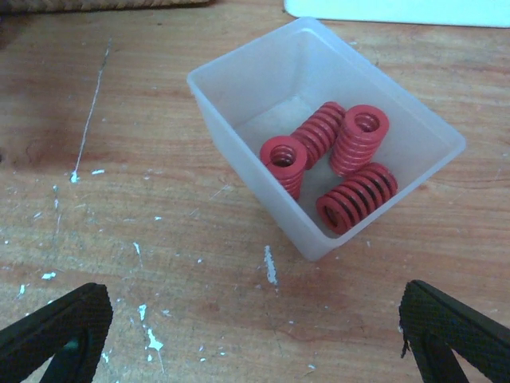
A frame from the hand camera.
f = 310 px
Q: Hey, is the large red spring at 343,207 within 5 centimeters of your fingertips right now?
A: no
